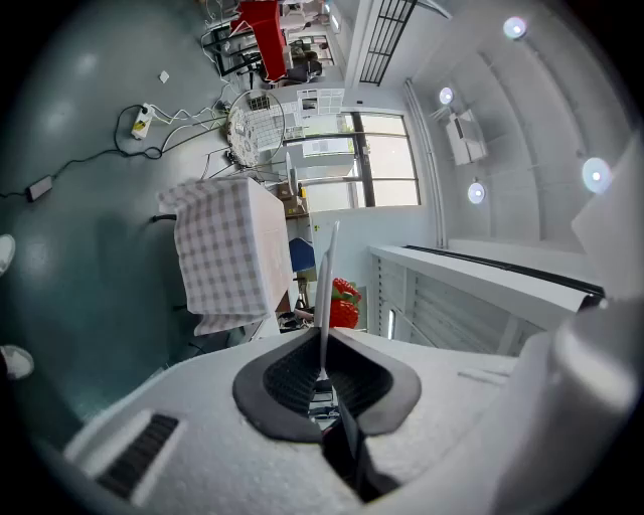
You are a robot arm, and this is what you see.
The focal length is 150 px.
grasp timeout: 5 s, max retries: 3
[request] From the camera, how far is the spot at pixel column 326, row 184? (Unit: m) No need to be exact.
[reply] It's about 4.5 m away.
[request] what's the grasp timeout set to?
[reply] 5 s
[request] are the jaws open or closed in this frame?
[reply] They look mostly closed, with a thin item between them.
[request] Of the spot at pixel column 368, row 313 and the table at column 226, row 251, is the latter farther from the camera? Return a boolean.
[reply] False
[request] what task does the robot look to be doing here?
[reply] It looks like it's handling a thin, pale item with a red strawberry design near the jaws.
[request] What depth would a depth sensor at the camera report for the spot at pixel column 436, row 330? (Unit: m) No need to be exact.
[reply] Estimated at 2.0 m.
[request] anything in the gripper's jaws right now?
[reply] a thin, pale flat item, seen edge-on
